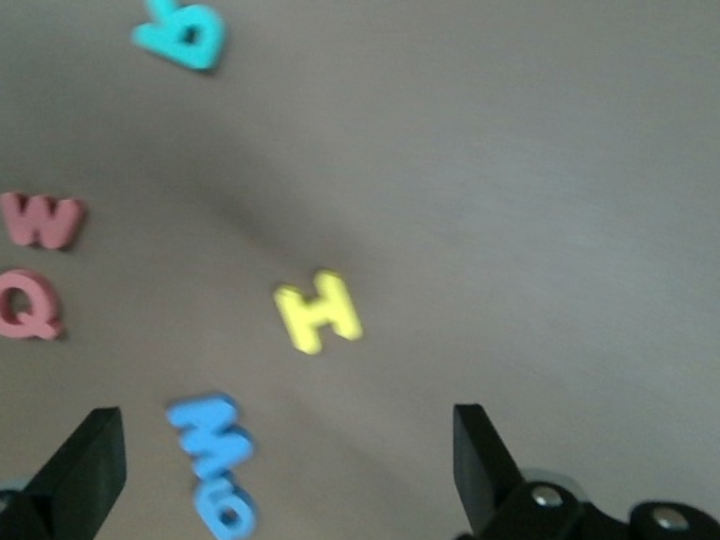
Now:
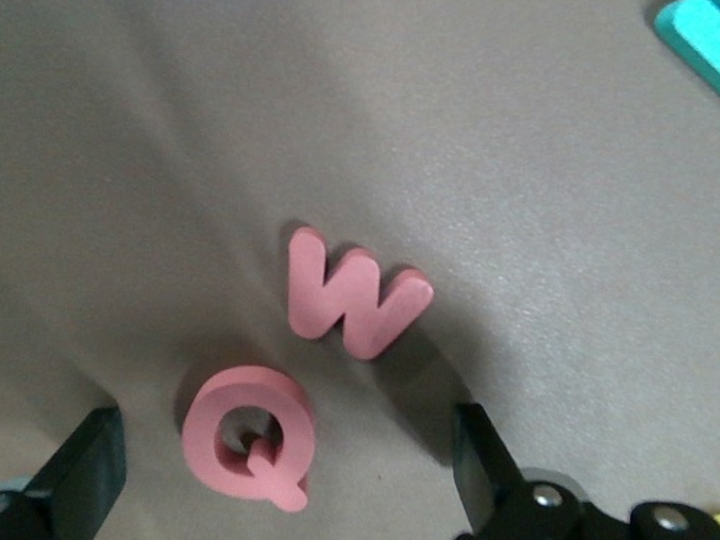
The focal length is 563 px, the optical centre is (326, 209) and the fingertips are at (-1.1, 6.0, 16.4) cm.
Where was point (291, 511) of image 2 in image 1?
[48, 338]
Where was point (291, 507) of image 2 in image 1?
[47, 336]
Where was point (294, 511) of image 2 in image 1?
[50, 338]
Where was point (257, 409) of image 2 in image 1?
[14, 288]
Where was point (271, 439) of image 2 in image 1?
[26, 302]
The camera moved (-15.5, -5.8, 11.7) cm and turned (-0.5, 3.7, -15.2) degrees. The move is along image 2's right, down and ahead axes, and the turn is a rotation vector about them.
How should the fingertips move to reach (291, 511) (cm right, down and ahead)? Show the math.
Match in image 1: (48, 338)
Lens distortion: small
Corrected for the turn = (48, 338) rotated by (0.5, -3.7, 15.2) degrees = (-23, 253)
Shift in x = -23 - 291 = -314 px
Pixels from centre = -23 - 326 = -349 px
Depth = (focal length × move right - pixels from centre × move ahead) / shift = (563 × (-15.5) - (-349) × 11.7) / (-314) = (-8726.5 - (-4083.3)) / (-314) = -4643.2 / (-314) = 14.8 cm
Right of the camera = (x - centre x) × depth / focal length = (291 - 326) × 14.8 / 563 = -0.9 cm
Down from the camera = (y - centre y) × depth / focal length = (511 - 209) × 14.8 / 563 = 7.9 cm
Offset = (right, down, depth) - fingertips = (-0.9, 7.9, 14.8) - (-1.1, 6.0, 16.4) = (0.2, 1.9, -1.6) cm
Would the fingertips close on that exact spot? no
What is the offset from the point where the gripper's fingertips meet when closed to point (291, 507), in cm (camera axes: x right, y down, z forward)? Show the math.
Match in image 1: (47, 336)
Lens distortion: small
Corrected for the turn = (47, 336) rotated by (0.5, -3.7, 15.2) degrees = (-23, 250)
Shift in x = -23 - 291 = -314 px
Pixels from centre = -23 - 326 = -349 px
Depth = (focal length × move right - pixels from centre × move ahead) / shift = (563 × (-15.5) - (-349) × 11.7) / (-314) = (-8726.5 - (-4083.3)) / (-314) = -4643.2 / (-314) = 14.8 cm
Right of the camera = (x - centre x) × depth / focal length = (291 - 326) × 14.8 / 563 = -0.9 cm
Down from the camera = (y - centre y) × depth / focal length = (507 - 209) × 14.8 / 563 = 7.8 cm
Offset = (right, down, depth) - fingertips = (-0.9, 7.8, 14.8) - (-1.1, 6.0, 16.4) = (0.2, 1.8, -1.6) cm
Would the fingertips close on that exact spot? maybe
